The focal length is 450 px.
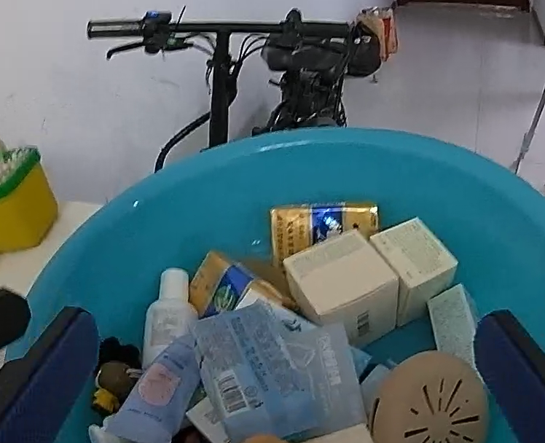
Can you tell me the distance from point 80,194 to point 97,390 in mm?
823

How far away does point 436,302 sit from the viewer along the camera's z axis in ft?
0.964

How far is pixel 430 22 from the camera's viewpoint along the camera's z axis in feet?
10.350

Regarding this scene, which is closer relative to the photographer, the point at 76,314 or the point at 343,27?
the point at 76,314

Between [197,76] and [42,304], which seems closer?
[42,304]

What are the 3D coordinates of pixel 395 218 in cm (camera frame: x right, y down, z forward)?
(9.6, -0.1, 34.3)

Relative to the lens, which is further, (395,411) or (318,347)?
(318,347)

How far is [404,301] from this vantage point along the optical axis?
288mm

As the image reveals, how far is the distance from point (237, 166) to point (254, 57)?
4.498ft

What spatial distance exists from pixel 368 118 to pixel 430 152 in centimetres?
193.5

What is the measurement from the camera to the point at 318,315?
26.8 centimetres

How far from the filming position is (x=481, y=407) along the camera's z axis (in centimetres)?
21.4

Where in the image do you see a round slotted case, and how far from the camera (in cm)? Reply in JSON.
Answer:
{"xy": [430, 420], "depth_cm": 20.1}

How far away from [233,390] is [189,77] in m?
1.235

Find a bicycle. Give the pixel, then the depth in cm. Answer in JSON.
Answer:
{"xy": [287, 82], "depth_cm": 124.6}

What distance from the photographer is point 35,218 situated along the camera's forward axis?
47.0cm

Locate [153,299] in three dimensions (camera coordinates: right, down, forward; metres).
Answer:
(-0.094, 0.063, 0.343)

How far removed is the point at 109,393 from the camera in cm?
24.8

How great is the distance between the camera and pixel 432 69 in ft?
8.177

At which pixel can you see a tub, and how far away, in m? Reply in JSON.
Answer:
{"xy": [1, 201], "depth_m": 0.424}
